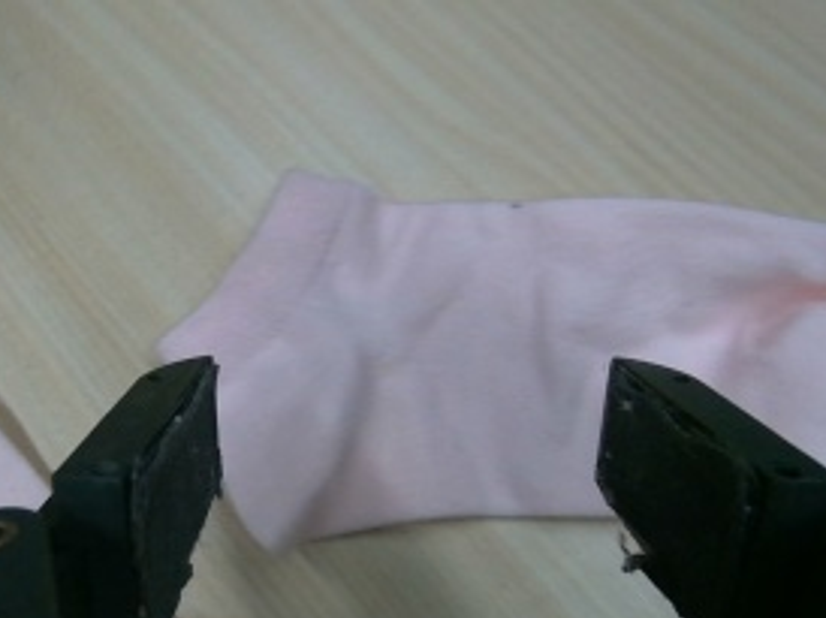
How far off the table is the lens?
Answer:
15.5 centimetres
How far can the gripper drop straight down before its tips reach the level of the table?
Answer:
4.8 centimetres
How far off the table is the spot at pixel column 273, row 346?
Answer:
0.0 centimetres
